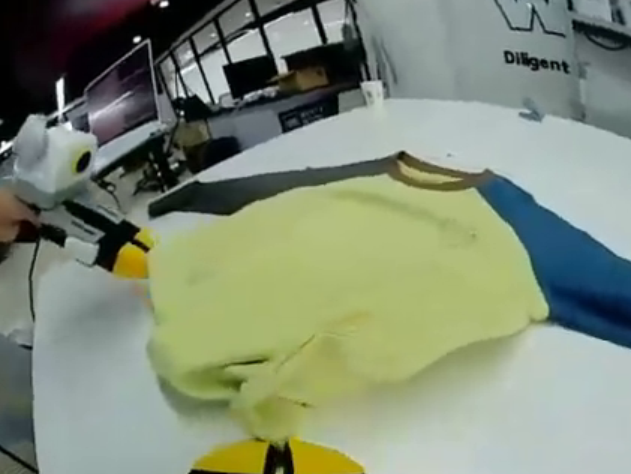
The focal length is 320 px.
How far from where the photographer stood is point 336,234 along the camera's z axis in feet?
0.92

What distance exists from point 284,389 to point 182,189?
513mm

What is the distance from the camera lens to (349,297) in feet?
0.67

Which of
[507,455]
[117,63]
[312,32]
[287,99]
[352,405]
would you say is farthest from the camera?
[312,32]

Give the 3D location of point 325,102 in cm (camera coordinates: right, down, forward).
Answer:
(10.9, -105.8, 233.8)

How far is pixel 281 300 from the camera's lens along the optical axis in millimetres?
203

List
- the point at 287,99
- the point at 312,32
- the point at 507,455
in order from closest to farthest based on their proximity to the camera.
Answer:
1. the point at 507,455
2. the point at 287,99
3. the point at 312,32

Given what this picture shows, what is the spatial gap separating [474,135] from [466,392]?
52.9cm

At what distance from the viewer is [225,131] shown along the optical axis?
8.630 ft

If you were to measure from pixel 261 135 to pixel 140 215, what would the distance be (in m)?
1.97

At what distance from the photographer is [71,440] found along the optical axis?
0.14 m

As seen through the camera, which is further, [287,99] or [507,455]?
[287,99]

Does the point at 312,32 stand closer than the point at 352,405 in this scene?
No

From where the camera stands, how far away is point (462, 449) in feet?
0.38

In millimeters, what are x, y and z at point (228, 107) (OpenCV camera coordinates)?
(-748, -1228, 2689)

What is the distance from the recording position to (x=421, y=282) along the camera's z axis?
0.21m

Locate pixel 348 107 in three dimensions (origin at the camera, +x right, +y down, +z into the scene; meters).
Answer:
(0.291, -1.063, 2.434)

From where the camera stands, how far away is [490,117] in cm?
66.1

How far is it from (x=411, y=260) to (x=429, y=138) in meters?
0.39

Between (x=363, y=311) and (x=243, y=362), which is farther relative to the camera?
(x=363, y=311)

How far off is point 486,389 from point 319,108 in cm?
244.9

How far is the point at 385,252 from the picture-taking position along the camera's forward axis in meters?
0.25

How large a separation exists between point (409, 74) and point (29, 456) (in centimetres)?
283.4
